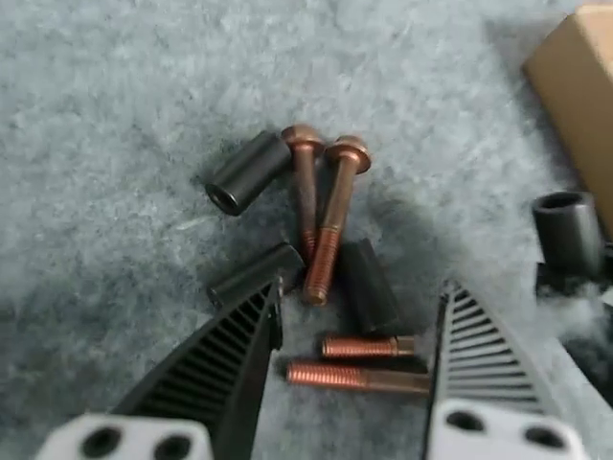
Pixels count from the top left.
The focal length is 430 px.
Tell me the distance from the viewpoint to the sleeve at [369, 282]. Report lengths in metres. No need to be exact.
Measured from the camera, the sleeve at [369, 282] is 0.16m away.

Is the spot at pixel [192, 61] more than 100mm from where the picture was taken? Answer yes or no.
yes

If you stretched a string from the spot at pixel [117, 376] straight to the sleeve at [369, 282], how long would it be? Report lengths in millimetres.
Taking depth into account, the spot at pixel [117, 376] and the sleeve at [369, 282] are 91mm apart.

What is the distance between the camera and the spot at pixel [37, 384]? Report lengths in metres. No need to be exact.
The distance between the lens and the spot at pixel [37, 384] is 0.13m.

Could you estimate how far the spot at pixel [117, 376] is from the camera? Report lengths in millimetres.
The camera sees the spot at pixel [117, 376] at a depth of 139mm.

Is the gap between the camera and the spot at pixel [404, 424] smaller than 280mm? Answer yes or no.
yes

